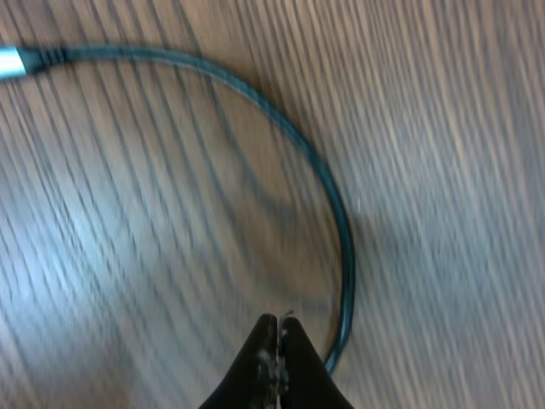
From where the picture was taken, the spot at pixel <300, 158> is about five inches away.
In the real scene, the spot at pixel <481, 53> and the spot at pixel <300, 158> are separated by three inches, point to point.
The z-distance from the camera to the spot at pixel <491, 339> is five inches.
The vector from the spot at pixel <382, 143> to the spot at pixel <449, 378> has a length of four inches.
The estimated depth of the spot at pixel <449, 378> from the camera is six inches.
